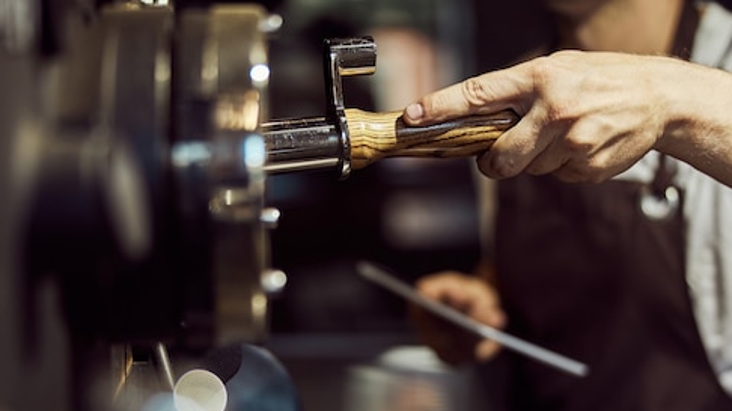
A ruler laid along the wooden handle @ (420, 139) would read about 11.5 cm.
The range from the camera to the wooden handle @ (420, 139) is 114.1 cm.
